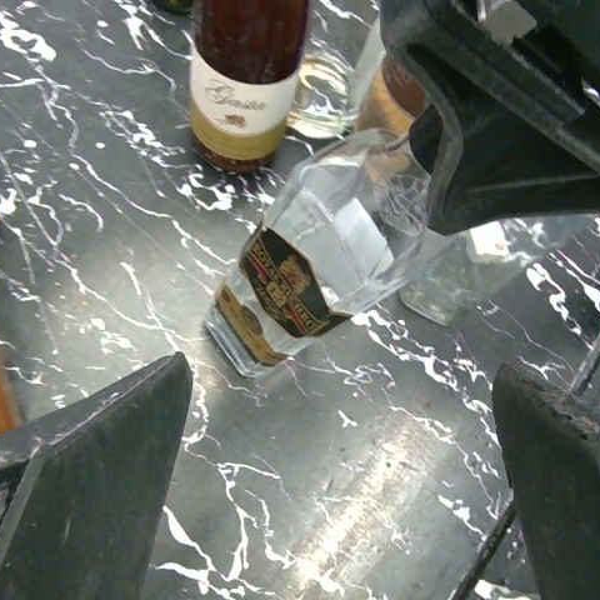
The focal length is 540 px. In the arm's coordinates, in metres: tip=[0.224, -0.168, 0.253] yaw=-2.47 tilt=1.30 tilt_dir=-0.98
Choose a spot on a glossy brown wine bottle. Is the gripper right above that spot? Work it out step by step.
Glossy brown wine bottle: at (250, 31)
Where the gripper would land: (239, 470)
Error right in the picture ≈ -0.028 m (measured parallel to the ground, though from here the point appears right of the landing spot)
Error up in the picture ≈ 0.233 m
Picture right, in the arm's axes = (cos(yaw), sin(yaw)) = (cos(-2.47), sin(-2.47)) = (-0.783, -0.622)
Picture up, in the arm's axes = (-sin(yaw), cos(yaw)) = (0.622, -0.783)
Move = error right × picture right + error up × picture up = -0.028 × (-0.783, -0.622) + 0.233 × (0.622, -0.783) = (0.167, -0.165) m
New position = tip + move = (0.224, -0.168) + (0.167, -0.165) = (0.391, -0.333) m
Length of the move = √(0.167² + (-0.165)²) = 0.235 m
Lined up (within 0.02 m)? 0.235 ≥ 0.02, so no
